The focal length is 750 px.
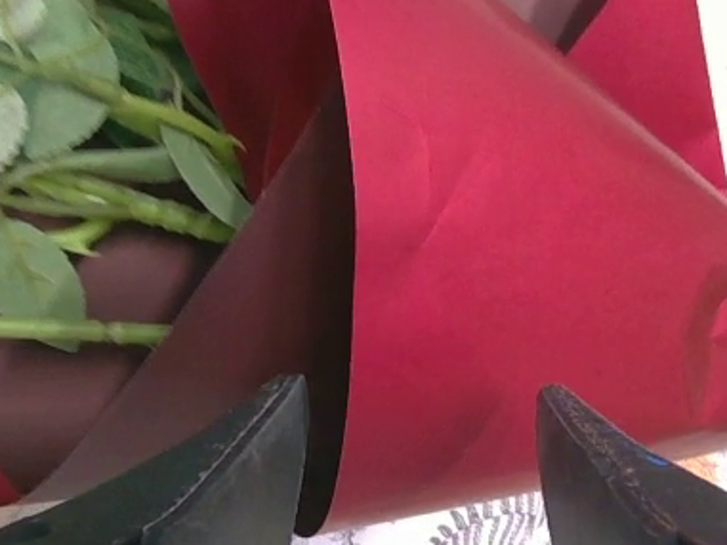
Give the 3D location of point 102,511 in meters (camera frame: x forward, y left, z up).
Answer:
(0.083, 0.028, -0.026)

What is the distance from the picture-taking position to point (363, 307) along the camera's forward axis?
13.3 centimetres

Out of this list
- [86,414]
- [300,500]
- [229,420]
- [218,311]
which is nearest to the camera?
[229,420]

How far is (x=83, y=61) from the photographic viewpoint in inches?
6.13

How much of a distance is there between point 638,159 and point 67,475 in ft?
0.475

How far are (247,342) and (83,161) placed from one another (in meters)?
0.055

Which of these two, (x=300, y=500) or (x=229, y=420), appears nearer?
(x=229, y=420)

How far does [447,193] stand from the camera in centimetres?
14.0

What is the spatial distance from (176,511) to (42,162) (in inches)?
3.93

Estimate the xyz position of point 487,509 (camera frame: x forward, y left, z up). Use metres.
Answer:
(0.239, -0.041, -0.078)

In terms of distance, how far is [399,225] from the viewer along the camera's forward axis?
0.438ft

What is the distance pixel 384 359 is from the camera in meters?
0.139

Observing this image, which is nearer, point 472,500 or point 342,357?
point 342,357

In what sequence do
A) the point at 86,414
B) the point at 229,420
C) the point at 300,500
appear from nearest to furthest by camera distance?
the point at 229,420 < the point at 300,500 < the point at 86,414

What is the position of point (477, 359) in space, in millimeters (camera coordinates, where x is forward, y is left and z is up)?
(152, -24, -18)

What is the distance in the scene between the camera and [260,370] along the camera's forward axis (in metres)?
0.146

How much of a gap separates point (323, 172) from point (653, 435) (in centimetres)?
11.9

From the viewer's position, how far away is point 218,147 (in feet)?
0.572

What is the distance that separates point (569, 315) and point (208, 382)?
0.079 m

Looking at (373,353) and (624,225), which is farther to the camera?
(624,225)

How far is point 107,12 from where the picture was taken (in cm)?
18.5

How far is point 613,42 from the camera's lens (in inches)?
9.15

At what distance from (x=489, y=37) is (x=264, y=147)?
5.6 centimetres
